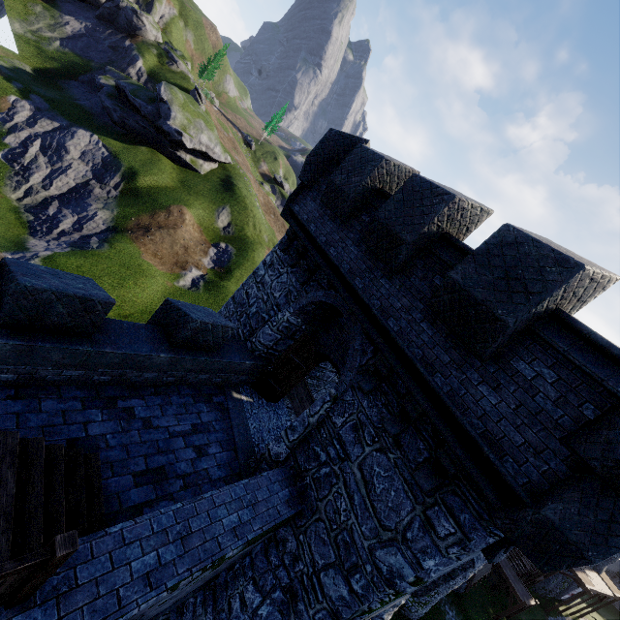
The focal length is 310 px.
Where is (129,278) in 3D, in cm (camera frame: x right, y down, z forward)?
(-1564, -272, 2683)

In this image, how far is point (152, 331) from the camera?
7.16m

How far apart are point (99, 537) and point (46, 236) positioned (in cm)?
3301

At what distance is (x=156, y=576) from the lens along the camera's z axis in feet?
13.1

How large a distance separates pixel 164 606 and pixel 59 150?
4358 centimetres

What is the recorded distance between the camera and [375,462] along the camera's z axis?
5.91 metres

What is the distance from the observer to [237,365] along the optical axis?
349 inches

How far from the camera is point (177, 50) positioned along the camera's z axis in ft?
172

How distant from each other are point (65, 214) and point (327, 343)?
3404 cm

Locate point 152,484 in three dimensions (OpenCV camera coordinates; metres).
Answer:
(-2.93, 3.26, 5.77)

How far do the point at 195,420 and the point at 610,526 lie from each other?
7421 millimetres

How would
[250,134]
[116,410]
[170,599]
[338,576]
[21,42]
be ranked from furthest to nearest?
1. [250,134]
2. [21,42]
3. [116,410]
4. [338,576]
5. [170,599]

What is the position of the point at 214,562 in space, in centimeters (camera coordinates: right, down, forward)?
(-142, 376, 461)

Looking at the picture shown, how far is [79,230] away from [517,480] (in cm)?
3735

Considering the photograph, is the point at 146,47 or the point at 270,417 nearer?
the point at 270,417

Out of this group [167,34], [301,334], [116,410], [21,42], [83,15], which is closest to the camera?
[116,410]

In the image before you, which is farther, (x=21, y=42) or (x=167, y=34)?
(x=167, y=34)

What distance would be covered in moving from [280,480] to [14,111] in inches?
1855

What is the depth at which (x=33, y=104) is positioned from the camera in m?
34.0

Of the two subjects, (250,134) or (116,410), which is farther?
(250,134)

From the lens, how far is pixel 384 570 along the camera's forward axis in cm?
515

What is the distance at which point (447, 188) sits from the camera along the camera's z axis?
6414mm

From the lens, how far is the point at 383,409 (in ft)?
20.4
